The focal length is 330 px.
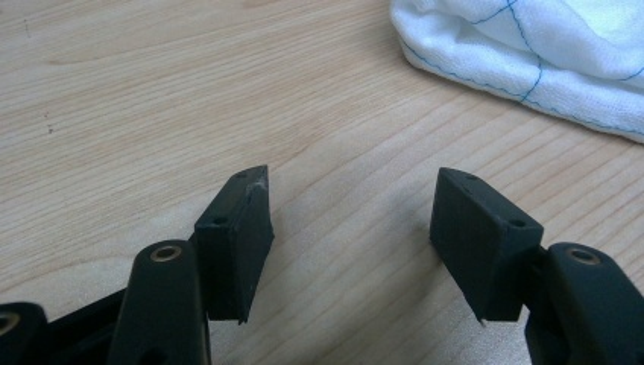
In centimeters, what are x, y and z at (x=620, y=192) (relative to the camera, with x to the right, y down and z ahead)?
(10.5, 0.3, 11.5)

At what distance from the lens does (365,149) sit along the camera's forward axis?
0.406ft

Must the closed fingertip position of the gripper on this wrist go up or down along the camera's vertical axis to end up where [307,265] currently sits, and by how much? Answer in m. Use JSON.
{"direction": "down", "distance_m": 0.024}

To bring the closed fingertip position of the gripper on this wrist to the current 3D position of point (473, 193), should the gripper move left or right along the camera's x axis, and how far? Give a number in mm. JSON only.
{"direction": "right", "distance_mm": 25}

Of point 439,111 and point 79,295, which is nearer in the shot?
point 79,295

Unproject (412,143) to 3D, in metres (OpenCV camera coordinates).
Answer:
(0.034, -0.015, 0.125)

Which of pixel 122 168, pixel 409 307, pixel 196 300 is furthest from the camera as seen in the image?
pixel 122 168

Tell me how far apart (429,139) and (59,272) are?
13.2cm

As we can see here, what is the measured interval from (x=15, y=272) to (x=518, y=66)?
0.187m

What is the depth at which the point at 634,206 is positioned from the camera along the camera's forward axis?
11.2 centimetres

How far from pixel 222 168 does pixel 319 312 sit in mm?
61

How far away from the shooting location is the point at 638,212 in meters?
0.111

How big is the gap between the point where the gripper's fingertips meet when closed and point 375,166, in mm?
15

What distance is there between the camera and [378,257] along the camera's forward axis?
0.340ft

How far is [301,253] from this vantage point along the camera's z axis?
0.104 meters

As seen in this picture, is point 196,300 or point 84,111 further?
point 84,111

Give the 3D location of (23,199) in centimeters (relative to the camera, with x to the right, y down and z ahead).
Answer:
(-10.4, 0.6, 11.4)

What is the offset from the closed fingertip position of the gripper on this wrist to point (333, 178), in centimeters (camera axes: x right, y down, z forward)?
(-0.6, -0.3, 0.6)

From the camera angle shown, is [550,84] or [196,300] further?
[550,84]

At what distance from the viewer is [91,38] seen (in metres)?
0.154

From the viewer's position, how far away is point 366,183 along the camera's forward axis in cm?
11.7

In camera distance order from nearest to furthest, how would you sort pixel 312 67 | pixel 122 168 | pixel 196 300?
1. pixel 196 300
2. pixel 122 168
3. pixel 312 67

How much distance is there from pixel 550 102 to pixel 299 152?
0.327ft

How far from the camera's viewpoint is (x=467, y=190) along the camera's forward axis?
0.078 m

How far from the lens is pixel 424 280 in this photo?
100mm

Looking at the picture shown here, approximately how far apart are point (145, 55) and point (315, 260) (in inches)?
4.80

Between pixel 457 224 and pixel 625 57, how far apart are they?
99 millimetres
